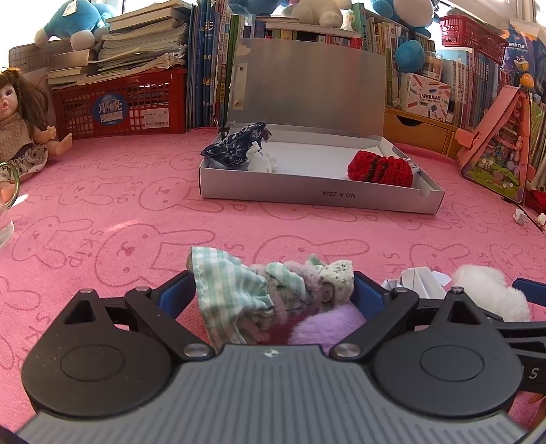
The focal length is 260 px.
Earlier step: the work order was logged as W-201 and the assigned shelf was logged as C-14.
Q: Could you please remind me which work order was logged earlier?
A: W-201
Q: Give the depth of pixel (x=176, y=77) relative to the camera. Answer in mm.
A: 425 mm
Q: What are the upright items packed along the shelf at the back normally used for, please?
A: Reading
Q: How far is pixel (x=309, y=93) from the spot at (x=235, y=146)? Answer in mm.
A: 275 mm
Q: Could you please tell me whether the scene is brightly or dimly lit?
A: Brightly lit
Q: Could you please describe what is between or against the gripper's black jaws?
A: A soft, crumpled, multicoloured patterned item
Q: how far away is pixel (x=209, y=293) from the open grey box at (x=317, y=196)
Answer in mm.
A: 187 mm
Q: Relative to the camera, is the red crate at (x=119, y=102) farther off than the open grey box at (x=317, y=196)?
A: yes
